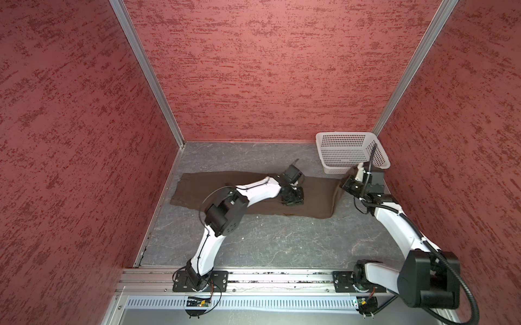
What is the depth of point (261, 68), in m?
0.90
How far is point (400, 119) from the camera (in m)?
0.99
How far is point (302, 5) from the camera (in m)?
0.72
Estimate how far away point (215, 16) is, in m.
0.75
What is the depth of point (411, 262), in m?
0.43
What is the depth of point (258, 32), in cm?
79.2
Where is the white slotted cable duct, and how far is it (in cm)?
(225, 303), 71.5 cm
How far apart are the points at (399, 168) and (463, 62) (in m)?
0.50
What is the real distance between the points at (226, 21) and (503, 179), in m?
1.04
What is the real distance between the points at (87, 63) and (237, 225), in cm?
68.3
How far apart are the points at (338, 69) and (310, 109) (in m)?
0.24
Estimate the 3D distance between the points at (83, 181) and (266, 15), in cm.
84.0
